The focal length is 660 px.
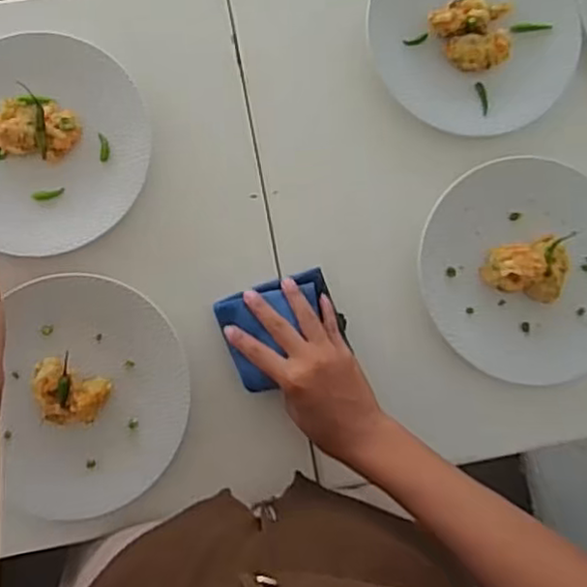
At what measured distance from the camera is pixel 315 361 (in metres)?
0.561

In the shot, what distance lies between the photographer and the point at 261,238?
2.056ft

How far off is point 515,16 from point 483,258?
0.793 ft

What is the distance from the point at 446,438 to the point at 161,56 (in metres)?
0.438

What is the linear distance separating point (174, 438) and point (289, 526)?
0.475 feet

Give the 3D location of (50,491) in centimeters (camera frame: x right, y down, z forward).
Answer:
(-21.0, 16.7, 58.1)

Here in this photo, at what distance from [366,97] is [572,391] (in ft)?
1.097

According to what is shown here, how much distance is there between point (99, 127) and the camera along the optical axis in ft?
1.907

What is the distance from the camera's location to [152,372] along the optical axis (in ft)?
1.973

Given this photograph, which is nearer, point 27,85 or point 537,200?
point 27,85

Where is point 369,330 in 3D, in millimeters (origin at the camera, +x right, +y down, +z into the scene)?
(69, 30, 647)

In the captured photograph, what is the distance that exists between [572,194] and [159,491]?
18.35 inches

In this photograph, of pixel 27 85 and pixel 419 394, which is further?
pixel 419 394

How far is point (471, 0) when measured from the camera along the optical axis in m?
0.613

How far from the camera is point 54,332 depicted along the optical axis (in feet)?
1.920

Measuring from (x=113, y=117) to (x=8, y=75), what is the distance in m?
0.106

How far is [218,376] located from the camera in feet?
1.989

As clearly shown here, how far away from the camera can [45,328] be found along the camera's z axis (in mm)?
583

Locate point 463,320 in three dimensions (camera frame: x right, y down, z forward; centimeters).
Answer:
(15.4, 2.0, 64.7)

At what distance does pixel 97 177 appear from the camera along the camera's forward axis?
0.583 metres
